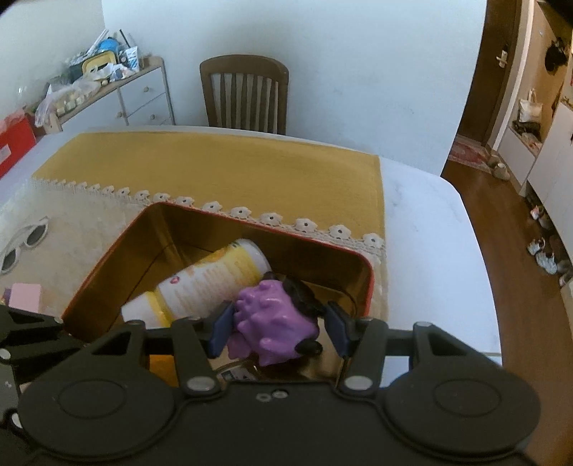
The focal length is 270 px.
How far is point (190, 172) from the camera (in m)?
0.34
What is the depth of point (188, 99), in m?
1.06
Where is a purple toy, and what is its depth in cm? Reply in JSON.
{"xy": [269, 326], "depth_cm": 12.9}
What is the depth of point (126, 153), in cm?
38.4
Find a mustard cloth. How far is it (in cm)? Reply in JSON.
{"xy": [325, 185], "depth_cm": 31.8}
